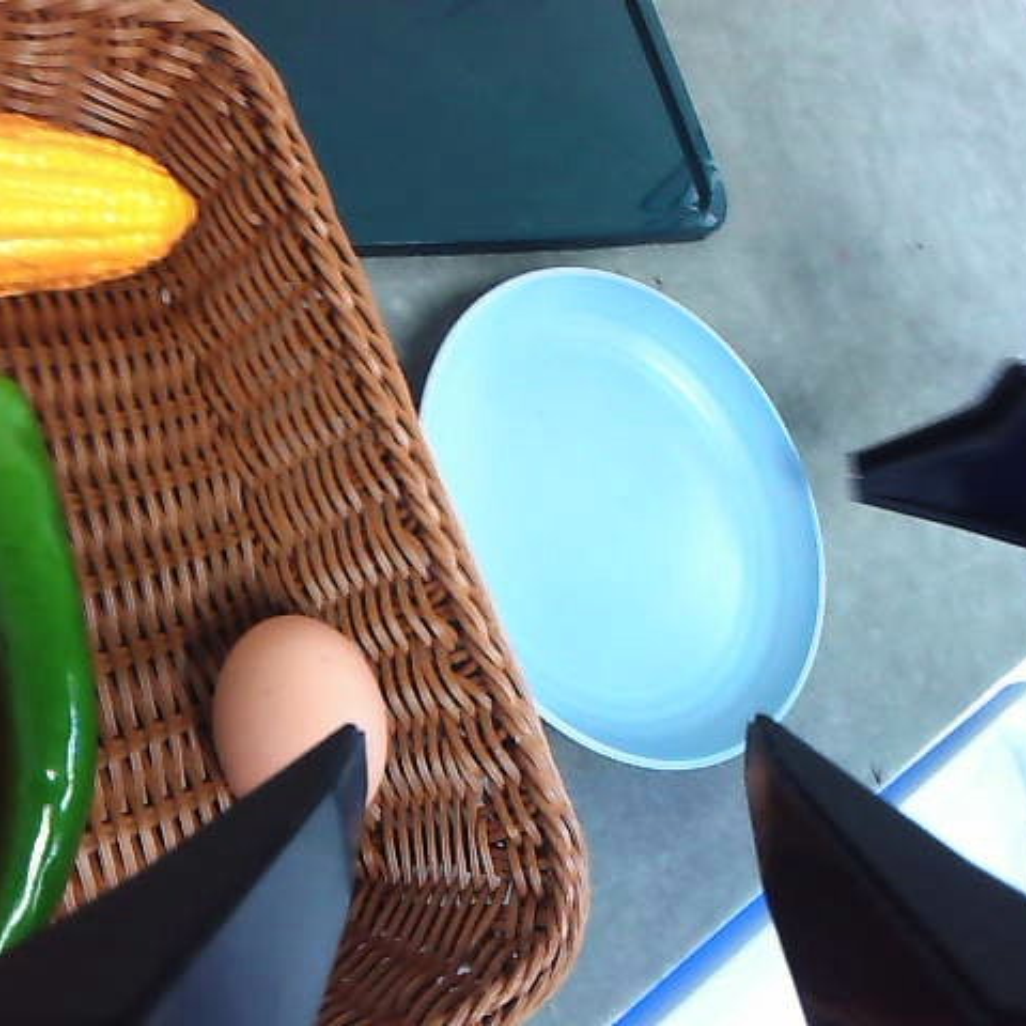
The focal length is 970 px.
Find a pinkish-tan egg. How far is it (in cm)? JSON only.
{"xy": [291, 695], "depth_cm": 25.3}
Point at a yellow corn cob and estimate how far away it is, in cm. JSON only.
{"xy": [7, 195], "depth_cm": 24.0}
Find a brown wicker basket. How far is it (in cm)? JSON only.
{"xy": [353, 428], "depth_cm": 28.1}
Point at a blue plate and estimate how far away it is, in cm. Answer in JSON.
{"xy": [629, 516], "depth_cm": 40.6}
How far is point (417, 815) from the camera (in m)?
0.283
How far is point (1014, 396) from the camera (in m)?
0.384
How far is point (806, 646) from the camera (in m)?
0.419
